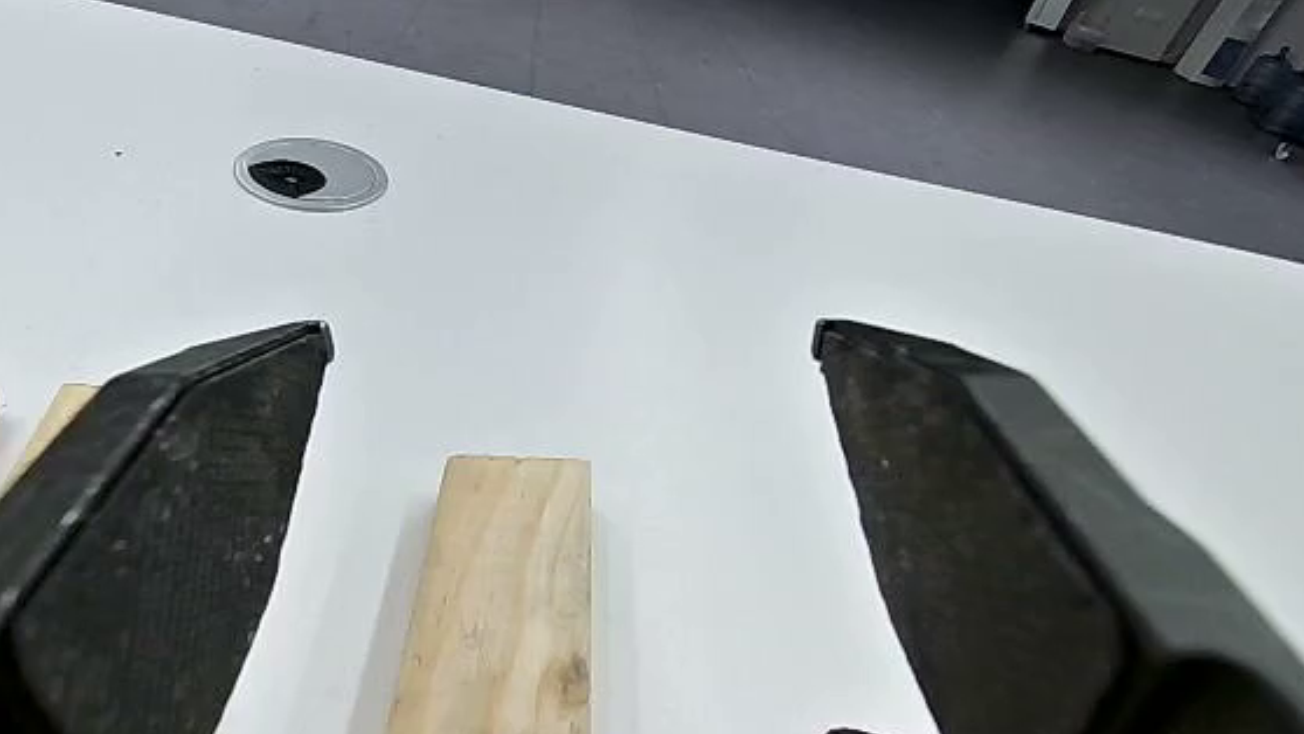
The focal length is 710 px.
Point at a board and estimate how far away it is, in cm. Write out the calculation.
Location: (489, 716)
Opposite edges: (407, 636), (590, 636)
Apparent size = 590 - 407 = 183 px
Physical size ≈ 3.5 cm
Distance from the camera = focal length × physical size / apparent size = 710 × 3.5 / 183 = 13.6 cm
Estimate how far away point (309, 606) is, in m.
0.159
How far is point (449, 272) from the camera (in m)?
0.269
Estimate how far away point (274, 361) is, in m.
0.089
